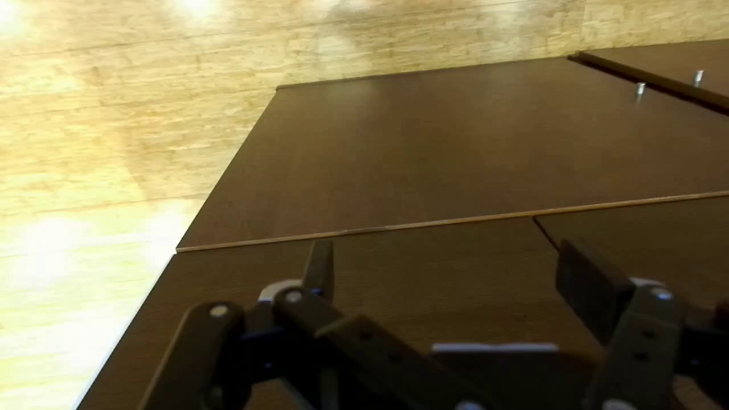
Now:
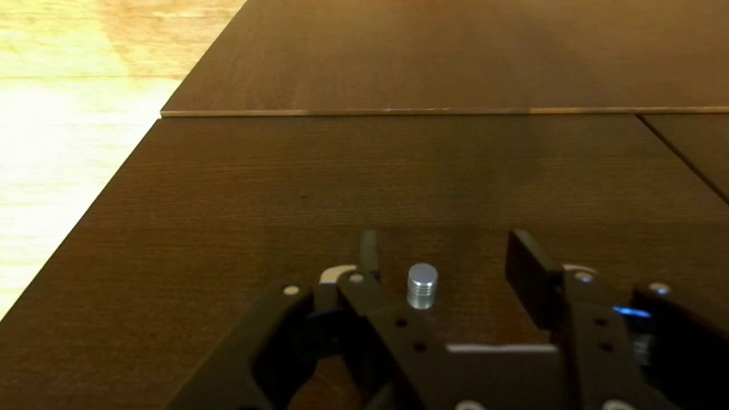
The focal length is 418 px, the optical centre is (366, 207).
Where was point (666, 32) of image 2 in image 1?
[568, 141]
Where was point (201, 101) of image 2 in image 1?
[206, 236]
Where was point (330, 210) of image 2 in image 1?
hidden
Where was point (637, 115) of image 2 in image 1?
[532, 217]
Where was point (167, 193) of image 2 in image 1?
[181, 314]
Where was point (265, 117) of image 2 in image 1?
[253, 246]
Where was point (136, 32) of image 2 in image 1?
[153, 164]
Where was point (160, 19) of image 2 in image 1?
[173, 152]
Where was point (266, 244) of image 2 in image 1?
hidden
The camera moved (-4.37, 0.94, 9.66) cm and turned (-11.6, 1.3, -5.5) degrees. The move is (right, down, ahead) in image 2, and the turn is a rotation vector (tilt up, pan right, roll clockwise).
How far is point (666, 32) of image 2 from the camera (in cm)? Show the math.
Match in image 1: (568, 141)
Lens distortion: small
Corrected for the turn = (568, 141) rotated by (11.6, -1.3, 5.5) degrees = (576, 72)
Parallax in x = 576 - 666 = -90 px
Pixels from centre = 576 - 366 = 210 px
Depth = (focal length * move right - pixels from centre * move ahead) / parallax = (418 * (-4.37) - 210 * 9.66) / (-90) = (-1826.66 - 2028.6) / (-90) = -3855.26 / (-90) = 42.8 cm
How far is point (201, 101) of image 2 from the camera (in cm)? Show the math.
Match in image 1: (206, 236)
Lens distortion: small
Corrected for the turn = (206, 236) rotated by (11.6, -1.3, 5.5) degrees = (195, 135)
Parallax in y = 135 - 101 = 34 px
Pixels from centre = 135 - 207 = -72 px
Depth = (focal length * move down - pixels from centre * move ahead) / parallax = (418 * 0.94 - (-72) * 9.66) / 34 = (392.92 - (-695.52)) / 34 = 1088.44 / 34 = 32.0 cm
